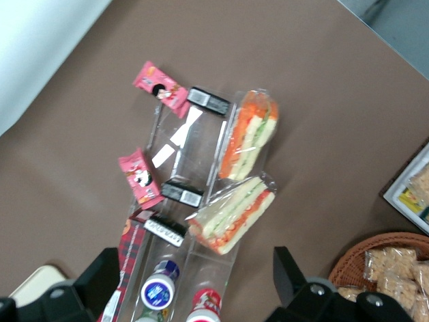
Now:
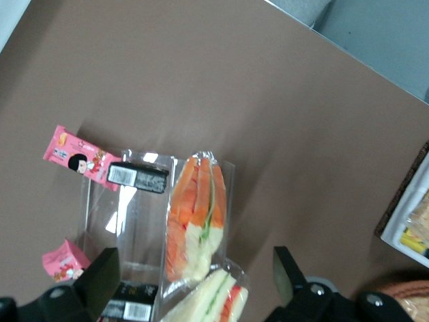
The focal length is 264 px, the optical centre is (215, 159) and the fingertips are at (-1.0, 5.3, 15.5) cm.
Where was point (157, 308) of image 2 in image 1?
[204, 199]
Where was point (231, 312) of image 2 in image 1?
[262, 203]
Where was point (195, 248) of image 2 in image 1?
[250, 140]
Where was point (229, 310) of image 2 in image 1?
[260, 201]
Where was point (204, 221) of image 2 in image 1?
[264, 115]
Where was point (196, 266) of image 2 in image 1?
[245, 162]
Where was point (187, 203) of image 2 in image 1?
[253, 106]
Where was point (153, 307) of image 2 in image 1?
[202, 198]
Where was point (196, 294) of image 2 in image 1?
[239, 187]
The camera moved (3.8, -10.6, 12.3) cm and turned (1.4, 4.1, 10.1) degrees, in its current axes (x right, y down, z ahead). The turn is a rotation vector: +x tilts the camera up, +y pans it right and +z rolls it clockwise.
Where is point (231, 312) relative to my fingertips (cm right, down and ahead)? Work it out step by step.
Match in image 1: (262, 203)
Lens distortion: small
With the camera's turn undone = (262, 203) rotated by (-1.4, -4.1, -10.1) degrees = (250, 202)
Parallax in y = 202 − 312 = -110 px
Pixels from centre = 202 − 159 = 43 px
Depth = (focal length × move down − pixels from centre × move ahead) ÷ parallax = (264 × (-10.6) − 43 × 12.3) ÷ (-110) = (-2798.4 − 528.9) ÷ (-110) = -3327.3 ÷ (-110) = 30.2 cm
Right of the camera ≈ 1.9 cm
Down from the camera ≈ 17.7 cm
From the fingertips = (right, down, depth) − fingertips = (1.9, 17.7, 30.2) − (-1.0, 5.3, 15.5) = (2.9, 12.4, 14.7) cm
Between the fingers? no
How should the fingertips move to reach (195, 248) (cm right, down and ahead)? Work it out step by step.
Match in image 1: (250, 140)
Lens distortion: small
With the camera's turn undone = (250, 140) rotated by (-1.4, -4.1, -10.1) degrees = (228, 142)
Parallax in y = 142 − 248 = -106 px
Pixels from centre = 142 − 159 = -17 px
Depth = (focal length × move down − pixels from centre × move ahead) ÷ parallax = (264 × (-10.6) − (-17) × 12.3) ÷ (-106) = (-2798.4 − (-209.1)) ÷ (-106) = -2589.3 ÷ (-106) = 24.4 cm
Right of the camera = (x − centre x) × depth ÷ focal length = (195 − 215) × 24.4 ÷ 264 = -1.8 cm
Down from the camera = (y − centre y) × depth ÷ focal length = (248 − 159) × 24.4 ÷ 264 = 8.2 cm
From the fingertips = (right, down, depth) − fingertips = (-1.8, 8.2, 24.4) − (-1.0, 5.3, 15.5) = (-0.8, 2.9, 8.9) cm
Between the fingers? no
